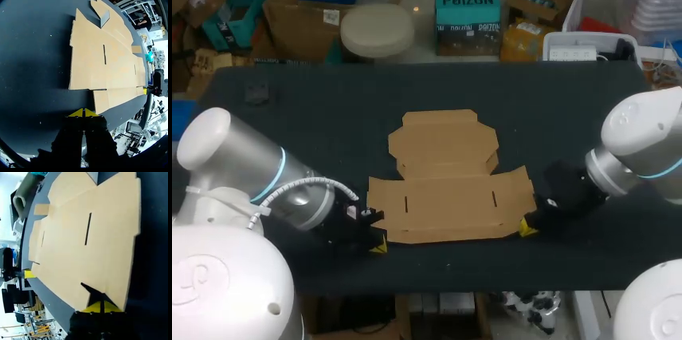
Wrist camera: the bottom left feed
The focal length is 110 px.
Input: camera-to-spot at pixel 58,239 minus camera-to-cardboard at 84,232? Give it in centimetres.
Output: Roughly 5.6 cm
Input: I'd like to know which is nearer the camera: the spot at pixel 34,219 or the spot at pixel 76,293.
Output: The spot at pixel 76,293
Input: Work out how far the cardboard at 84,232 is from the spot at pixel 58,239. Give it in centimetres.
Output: Roughly 7.3 cm
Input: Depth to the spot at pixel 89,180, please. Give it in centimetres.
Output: Roughly 14.4 cm
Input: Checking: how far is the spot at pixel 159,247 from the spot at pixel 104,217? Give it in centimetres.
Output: Roughly 6.8 cm
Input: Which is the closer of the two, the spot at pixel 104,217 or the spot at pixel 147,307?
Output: The spot at pixel 147,307
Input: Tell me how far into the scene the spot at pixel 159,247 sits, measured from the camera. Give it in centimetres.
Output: Roughly 6.6 cm
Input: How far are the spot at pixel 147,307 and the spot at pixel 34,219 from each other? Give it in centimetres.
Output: Roughly 50.9 cm
